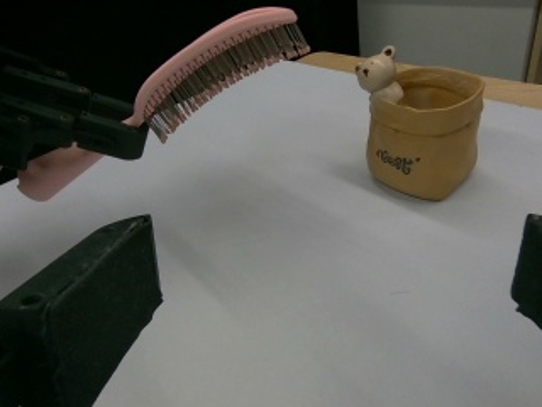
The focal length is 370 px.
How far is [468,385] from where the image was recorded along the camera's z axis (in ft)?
0.560

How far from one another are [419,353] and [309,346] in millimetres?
60

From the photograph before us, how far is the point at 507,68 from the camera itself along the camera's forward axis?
1246mm

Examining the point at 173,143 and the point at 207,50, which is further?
the point at 173,143

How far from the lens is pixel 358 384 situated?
0.608ft

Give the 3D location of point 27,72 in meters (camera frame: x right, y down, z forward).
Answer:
(-0.160, -0.087, 0.255)

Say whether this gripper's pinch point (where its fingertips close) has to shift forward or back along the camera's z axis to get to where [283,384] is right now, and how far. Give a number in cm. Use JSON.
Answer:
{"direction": "forward", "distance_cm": 8.5}

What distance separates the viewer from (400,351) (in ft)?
0.631

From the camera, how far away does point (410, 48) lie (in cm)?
147.2

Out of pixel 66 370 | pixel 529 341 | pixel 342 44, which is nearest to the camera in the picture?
pixel 66 370

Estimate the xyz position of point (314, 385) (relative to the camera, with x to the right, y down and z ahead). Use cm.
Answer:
(2.3, 9.5, 19.1)

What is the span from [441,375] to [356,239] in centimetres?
10.6

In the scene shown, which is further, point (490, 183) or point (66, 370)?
point (490, 183)

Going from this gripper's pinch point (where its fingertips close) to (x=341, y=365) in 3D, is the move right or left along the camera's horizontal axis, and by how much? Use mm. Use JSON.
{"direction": "right", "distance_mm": 20}

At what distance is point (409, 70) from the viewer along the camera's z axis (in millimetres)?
280

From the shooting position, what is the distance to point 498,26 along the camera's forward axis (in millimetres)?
1194

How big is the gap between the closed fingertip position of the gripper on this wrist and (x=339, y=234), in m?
0.163

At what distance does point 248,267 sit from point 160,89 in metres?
0.132

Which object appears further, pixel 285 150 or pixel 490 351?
pixel 285 150

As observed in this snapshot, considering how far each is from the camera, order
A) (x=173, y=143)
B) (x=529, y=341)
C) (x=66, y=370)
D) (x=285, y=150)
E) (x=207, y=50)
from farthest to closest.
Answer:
(x=173, y=143), (x=285, y=150), (x=207, y=50), (x=529, y=341), (x=66, y=370)

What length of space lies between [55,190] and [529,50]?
1.457m

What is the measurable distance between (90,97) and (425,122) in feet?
0.745

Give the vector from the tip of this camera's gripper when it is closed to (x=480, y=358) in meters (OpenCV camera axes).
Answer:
(0.088, 0.073, 0.067)

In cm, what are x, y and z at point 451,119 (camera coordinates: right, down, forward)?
(11.6, -5.4, 22.8)

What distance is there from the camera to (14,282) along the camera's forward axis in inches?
12.58

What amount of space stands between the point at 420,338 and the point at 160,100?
20.8 centimetres

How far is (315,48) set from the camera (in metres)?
1.524
